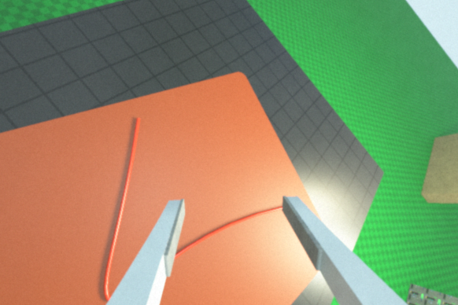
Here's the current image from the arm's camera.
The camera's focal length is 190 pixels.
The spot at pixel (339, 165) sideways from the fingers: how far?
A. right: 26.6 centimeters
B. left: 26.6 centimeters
A
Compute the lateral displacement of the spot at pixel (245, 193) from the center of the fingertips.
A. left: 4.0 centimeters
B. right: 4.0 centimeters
B
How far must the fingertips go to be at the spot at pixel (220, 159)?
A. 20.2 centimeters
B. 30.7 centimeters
A
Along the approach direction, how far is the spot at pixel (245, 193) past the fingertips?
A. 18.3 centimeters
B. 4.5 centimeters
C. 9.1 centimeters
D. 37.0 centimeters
A
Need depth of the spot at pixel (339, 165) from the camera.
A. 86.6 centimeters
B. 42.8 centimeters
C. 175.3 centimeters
B
